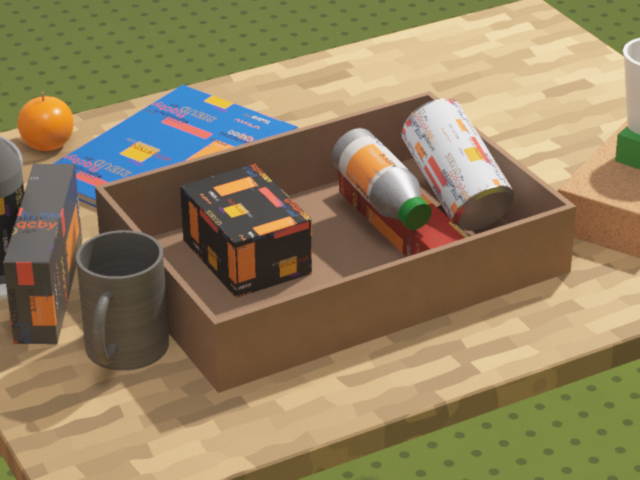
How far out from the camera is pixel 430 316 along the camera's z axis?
1714 millimetres

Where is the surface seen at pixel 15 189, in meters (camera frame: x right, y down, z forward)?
(-0.284, -0.047, 1.722)

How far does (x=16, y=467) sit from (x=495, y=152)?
1.906 ft

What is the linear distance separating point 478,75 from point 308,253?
45.0 centimetres

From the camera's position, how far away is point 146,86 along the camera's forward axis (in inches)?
146.44

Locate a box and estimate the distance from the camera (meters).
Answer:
(246,230), 1.725 meters

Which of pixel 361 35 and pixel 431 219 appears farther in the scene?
pixel 361 35

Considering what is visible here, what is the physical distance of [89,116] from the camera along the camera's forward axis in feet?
6.703

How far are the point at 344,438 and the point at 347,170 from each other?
33.0cm

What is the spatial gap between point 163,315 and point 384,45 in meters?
0.639

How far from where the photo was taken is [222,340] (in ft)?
5.249

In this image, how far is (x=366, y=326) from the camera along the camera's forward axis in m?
1.679

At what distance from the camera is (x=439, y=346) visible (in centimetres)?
168.2

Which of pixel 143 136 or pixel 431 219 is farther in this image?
pixel 143 136

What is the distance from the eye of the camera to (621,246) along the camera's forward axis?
70.98 inches

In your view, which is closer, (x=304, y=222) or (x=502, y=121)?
(x=304, y=222)

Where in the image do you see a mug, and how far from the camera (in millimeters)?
[123, 302], 1615 millimeters

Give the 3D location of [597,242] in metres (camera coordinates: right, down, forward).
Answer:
(0.273, 0.002, 1.817)

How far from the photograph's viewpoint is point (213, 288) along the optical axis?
69.19 inches
